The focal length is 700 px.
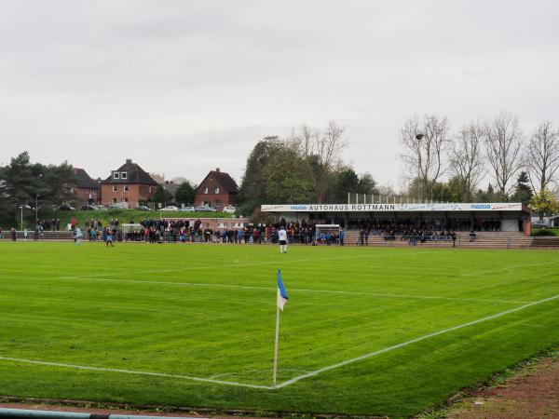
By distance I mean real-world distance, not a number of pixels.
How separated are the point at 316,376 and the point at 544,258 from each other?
115 ft

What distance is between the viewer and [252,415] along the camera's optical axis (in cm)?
895

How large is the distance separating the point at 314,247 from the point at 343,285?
3595 cm

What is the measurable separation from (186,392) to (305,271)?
69.1 ft

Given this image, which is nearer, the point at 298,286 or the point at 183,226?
the point at 298,286

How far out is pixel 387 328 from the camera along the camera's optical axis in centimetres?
1522

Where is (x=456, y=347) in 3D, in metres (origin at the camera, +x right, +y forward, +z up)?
(3.31, 13.09, -2.58)

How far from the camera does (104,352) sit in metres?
12.6

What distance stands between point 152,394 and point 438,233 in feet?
203

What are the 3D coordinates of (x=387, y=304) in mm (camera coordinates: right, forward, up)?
(2932, 19156, -2602)

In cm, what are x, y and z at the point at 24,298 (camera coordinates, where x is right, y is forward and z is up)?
(-724, 1997, -253)

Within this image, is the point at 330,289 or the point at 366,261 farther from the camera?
the point at 366,261

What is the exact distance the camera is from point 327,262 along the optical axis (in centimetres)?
3744

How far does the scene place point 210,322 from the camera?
52.2 feet

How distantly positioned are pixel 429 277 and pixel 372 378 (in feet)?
57.8

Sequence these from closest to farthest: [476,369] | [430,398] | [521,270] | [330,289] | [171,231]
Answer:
[430,398], [476,369], [330,289], [521,270], [171,231]

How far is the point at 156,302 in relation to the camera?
19.4 meters

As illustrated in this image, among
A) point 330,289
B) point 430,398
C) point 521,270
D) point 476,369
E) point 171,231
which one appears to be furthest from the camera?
point 171,231

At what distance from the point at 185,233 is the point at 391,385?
6480 cm

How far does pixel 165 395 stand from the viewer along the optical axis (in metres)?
9.62

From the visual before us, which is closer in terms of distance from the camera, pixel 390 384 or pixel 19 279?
pixel 390 384

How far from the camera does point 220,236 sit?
76375mm

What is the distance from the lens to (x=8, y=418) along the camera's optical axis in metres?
5.73
